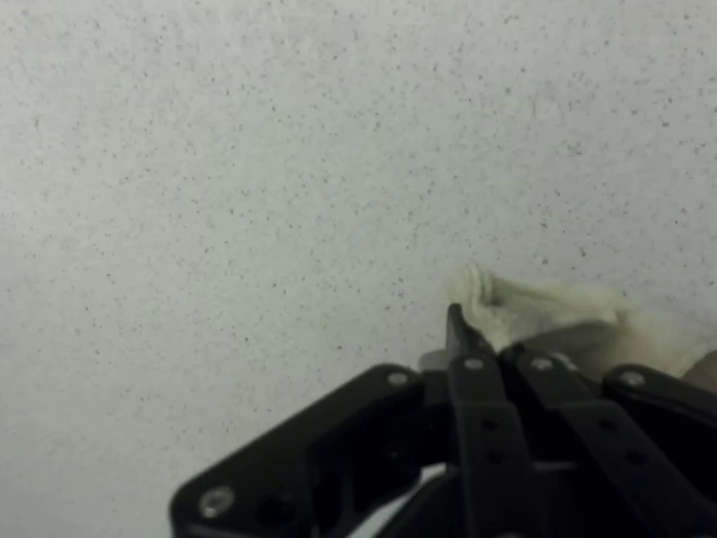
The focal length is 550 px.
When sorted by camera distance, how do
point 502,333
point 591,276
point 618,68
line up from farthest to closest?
point 591,276
point 618,68
point 502,333

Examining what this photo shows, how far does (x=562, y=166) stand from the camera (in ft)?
0.805

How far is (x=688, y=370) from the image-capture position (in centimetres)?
19.6

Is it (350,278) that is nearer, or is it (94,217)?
(350,278)

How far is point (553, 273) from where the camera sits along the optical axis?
260mm

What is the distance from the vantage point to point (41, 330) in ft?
1.186

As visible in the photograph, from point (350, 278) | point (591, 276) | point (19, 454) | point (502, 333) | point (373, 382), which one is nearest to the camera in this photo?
point (373, 382)

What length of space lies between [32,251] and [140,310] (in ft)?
0.268

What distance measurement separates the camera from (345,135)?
0.907 feet

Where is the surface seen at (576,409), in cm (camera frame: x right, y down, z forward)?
(4.1, 2.6, 10.1)

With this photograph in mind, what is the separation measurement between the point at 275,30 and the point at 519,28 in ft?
0.386

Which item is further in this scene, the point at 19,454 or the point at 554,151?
the point at 19,454

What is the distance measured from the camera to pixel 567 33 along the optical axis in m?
0.237

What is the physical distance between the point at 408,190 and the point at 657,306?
12.8cm

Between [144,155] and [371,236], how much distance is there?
0.139 meters

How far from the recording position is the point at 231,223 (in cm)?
30.6

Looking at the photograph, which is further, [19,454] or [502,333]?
[19,454]

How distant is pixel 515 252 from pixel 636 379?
0.494 ft

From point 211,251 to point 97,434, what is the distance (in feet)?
0.530

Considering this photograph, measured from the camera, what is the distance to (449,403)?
0.115 meters

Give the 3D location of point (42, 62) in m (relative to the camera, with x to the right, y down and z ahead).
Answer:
(-0.179, -0.117, 0.316)

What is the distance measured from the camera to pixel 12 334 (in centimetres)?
36.9

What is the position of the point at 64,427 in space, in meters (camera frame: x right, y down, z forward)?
(-0.199, 0.108, 0.377)
